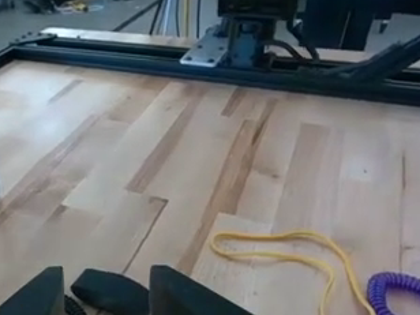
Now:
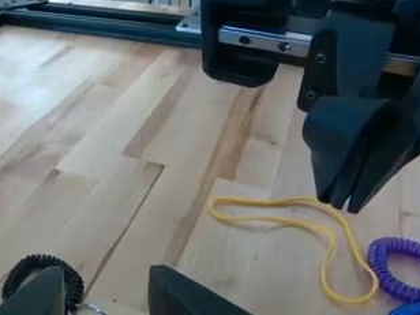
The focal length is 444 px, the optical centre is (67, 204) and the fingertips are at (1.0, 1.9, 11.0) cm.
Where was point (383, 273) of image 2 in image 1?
[382, 309]
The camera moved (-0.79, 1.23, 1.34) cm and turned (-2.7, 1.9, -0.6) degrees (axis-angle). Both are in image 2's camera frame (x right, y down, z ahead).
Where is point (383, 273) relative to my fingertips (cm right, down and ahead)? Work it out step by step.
In image 1: (382, 309)
Lens distortion: small
Corrected for the turn = (382, 309) rotated by (2.7, -1.9, 0.6) degrees = (356, 288)
Shift in x = 356 - 383 = -27 px
Pixels from centre = 356 - 67 = 289 px
Depth = (focal length * move right - pixels from centre * move ahead) / shift = (444 * (-0.79) - 289 * 1.34) / (-27) = (-350.76 - 387.26) / (-27) = -738.02 / (-27) = 27.3 cm
Right of the camera ≈ 19.7 cm
Down from the camera ≈ 4.3 cm
Offset = (right, down, depth) - fingertips = (19.7, 4.3, 27.3) - (1.0, 1.9, 11.0) = (18.7, 2.4, 16.3) cm
Would closing now pinch that exact spot? no
